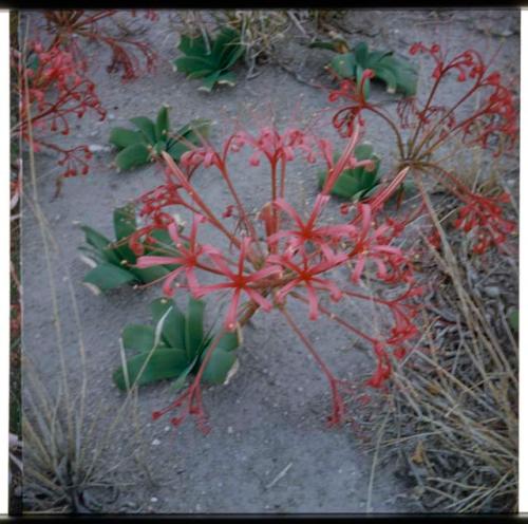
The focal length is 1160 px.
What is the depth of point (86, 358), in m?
1.542
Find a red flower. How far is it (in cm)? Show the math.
Position in the image: (238, 282)
Endpoints: (225, 328), (250, 240)
Apparent size = sqrt((250 - 225)**2 + (328 - 240)**2) = 91 px
Real size ~ 10.7 cm
Distance from the camera = focal length * real size / apparent size = 1160 * 10.7 / 91 = 136.4 cm
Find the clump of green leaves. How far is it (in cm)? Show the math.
Position in the image: (173, 348)
Endpoints: (126, 351), (238, 340)
Apparent size = sqrt((238 - 126)**2 + (351 - 340)**2) = 113 px
Real size ~ 14.7 cm
Distance from the camera = focal length * real size / apparent size = 1160 * 14.7 / 113 = 150.9 cm
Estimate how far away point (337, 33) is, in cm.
178.0
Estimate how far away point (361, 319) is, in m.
1.572
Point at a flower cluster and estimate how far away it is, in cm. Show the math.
Position in the image: (283, 249)
Endpoints: (161, 186), (412, 315)
Apparent size = sqrt((412 - 161)**2 + (315 - 186)**2) = 282 px
Real size ~ 35.2 cm
Distance from the camera = focal length * real size / apparent size = 1160 * 35.2 / 282 = 144.8 cm
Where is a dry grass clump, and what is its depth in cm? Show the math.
Position in the image: (459, 389)
Endpoints: (451, 511), (464, 241)
Apparent size = sqrt((464 - 451)**2 + (511 - 241)**2) = 270 px
Real size ~ 34.9 cm
Distance from the camera = focal length * real size / apparent size = 1160 * 34.9 / 270 = 149.9 cm
